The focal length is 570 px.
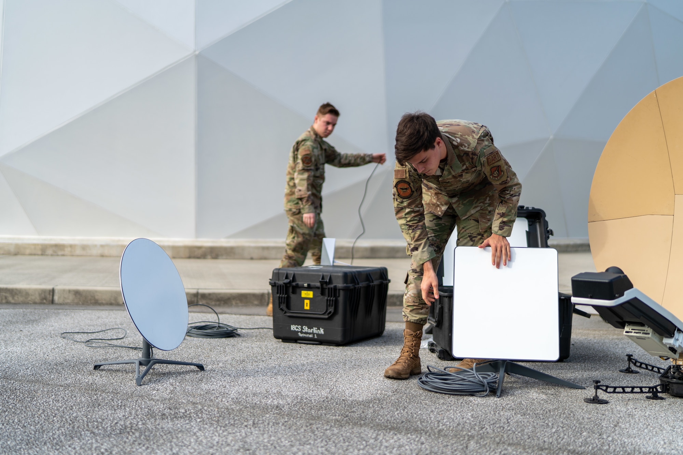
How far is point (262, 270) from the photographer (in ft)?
28.0

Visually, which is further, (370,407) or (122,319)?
(122,319)

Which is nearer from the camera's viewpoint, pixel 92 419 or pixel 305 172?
pixel 92 419

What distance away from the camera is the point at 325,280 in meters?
4.77

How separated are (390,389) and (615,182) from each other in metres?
2.61

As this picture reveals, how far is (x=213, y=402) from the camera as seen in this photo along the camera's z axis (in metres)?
3.12

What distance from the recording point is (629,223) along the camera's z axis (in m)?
4.57

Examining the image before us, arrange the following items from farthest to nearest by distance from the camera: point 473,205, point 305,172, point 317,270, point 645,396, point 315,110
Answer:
point 315,110, point 305,172, point 317,270, point 473,205, point 645,396

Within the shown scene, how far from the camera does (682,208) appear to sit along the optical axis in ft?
13.7

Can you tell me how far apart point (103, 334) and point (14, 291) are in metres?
2.05

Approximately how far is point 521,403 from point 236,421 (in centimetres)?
160

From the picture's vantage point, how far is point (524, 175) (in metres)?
11.2

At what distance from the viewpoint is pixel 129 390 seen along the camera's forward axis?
130 inches

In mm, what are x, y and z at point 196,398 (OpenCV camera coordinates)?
(-814, 957, 3203)

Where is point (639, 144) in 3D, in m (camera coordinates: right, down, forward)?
(2.32, -0.65, 4.46)

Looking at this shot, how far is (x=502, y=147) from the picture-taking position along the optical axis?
36.3 feet

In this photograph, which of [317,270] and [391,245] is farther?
[391,245]

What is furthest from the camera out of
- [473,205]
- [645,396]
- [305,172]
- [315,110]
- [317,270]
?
[315,110]

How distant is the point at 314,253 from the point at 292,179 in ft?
2.75

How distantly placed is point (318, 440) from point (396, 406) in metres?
0.70

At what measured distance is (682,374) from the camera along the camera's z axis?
3326 mm

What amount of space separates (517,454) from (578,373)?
5.77ft

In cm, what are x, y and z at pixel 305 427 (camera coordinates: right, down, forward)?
(-17, 96, 274)
